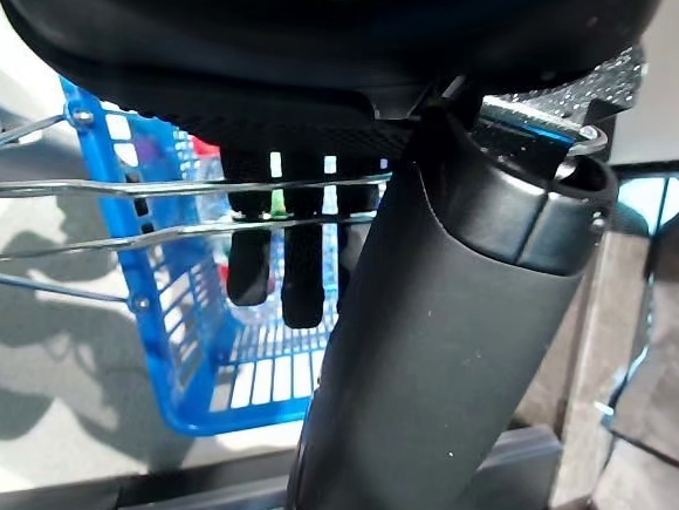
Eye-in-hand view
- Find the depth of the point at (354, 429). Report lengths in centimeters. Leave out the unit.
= 8.5
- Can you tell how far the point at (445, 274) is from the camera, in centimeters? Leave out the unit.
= 6.9
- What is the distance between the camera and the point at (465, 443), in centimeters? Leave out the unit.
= 8.1
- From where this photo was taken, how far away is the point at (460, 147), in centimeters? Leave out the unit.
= 6.2
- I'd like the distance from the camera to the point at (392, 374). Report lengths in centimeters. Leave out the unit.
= 7.7
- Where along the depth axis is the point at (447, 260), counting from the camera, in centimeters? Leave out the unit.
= 6.8
